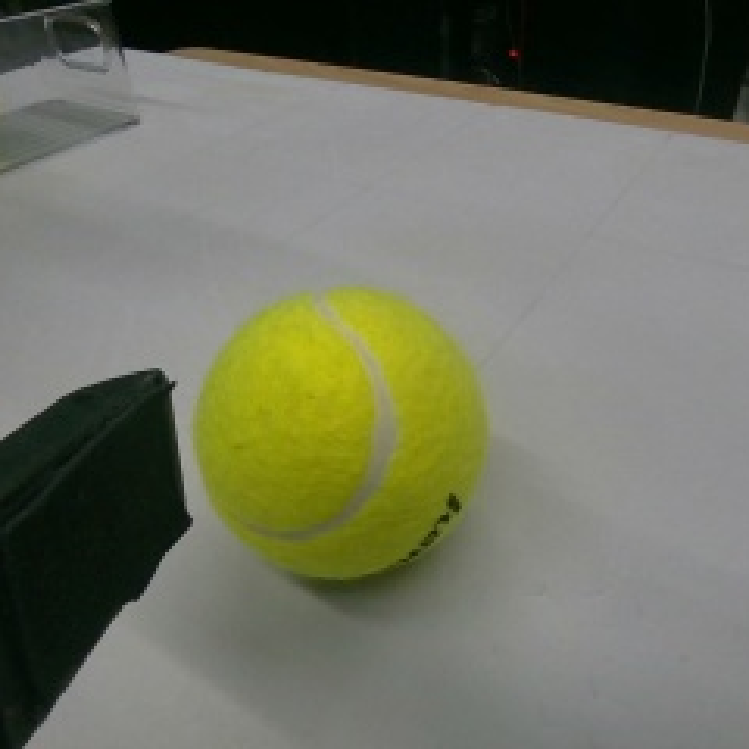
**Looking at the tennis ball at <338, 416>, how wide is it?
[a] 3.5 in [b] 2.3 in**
b

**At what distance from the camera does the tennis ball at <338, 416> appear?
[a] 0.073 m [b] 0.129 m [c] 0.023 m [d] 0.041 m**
b

